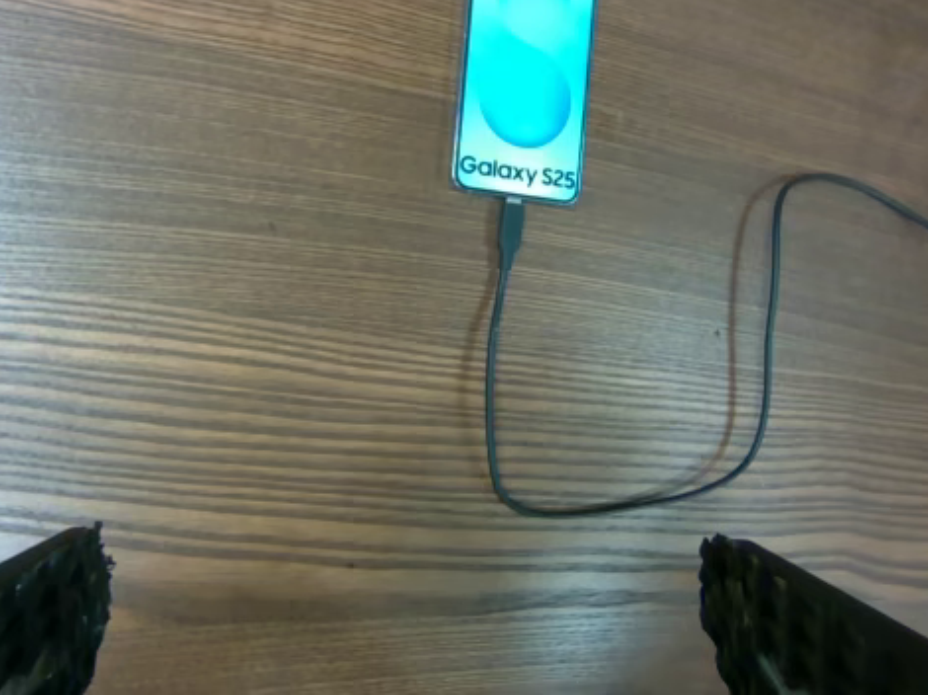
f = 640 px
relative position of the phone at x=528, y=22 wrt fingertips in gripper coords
Right by 5.6 cm, then up by 7.5 cm, then forward by 29.3 cm
